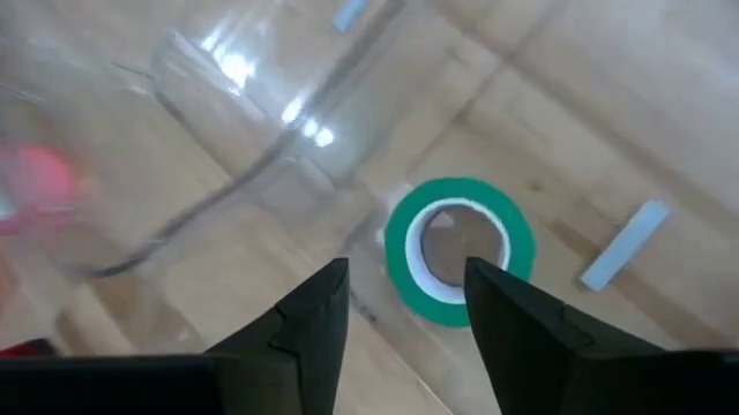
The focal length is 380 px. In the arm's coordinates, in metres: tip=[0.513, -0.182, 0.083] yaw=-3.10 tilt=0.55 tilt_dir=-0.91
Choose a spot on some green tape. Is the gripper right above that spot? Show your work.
Green tape: pixel (458, 249)
Where the gripper would land: (452, 258)
Offset right in the picture: about 0.004 m
Offset up in the picture: about 0.004 m
Picture right, in the arm's axes = (cos(yaw), sin(yaw)) = (cos(-3.10), sin(-3.10)) = (-0.999, -0.042)
Picture up, in the arm's axes = (-sin(yaw), cos(yaw)) = (0.042, -0.999)
Move = offset right * picture right + offset up * picture up = 0.004 * (-0.999, -0.042) + 0.004 * (0.042, -0.999) = (-0.004, -0.004) m
New position = tip + move = (0.513, -0.182) + (-0.004, -0.004) = (0.509, -0.186) m
Distance to move = sqrt((-0.004)^2 + (-0.004)^2) = 0.006 m
Lined up (within 0.02 m)? 0.006 < 0.02, so yes
